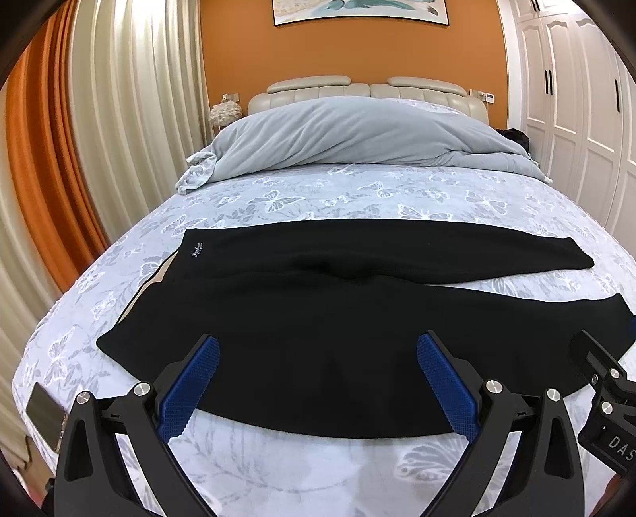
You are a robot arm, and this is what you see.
Tell me by how much the spot at pixel (327, 84) is farther from the camera than the spot at pixel (452, 241). Measure in cm. Say it as you would aloud.
Answer: One hundred five centimetres.
Tell me by how much the spot at pixel (152, 112) is farther from the camera than the spot at pixel (495, 314). Measure in cm. Say it as you would aloud.
Answer: Eighty-nine centimetres.
Tell me by how much the spot at pixel (160, 174) is farther from the camera than the spot at pixel (427, 187). Measure in cm. Say it as you would aloud.
Answer: Seventy-three centimetres.
Looking at this photo, what's the depth of the spot at pixel (200, 214) in cm? Say it as you would aloud.
Answer: Sixty-two centimetres.
If you stretched a string from the spot at pixel (327, 84) straight to the spot at pixel (495, 314), how long would it be in cm? Say it as you would aloud.
Answer: One hundred eighty-two centimetres.
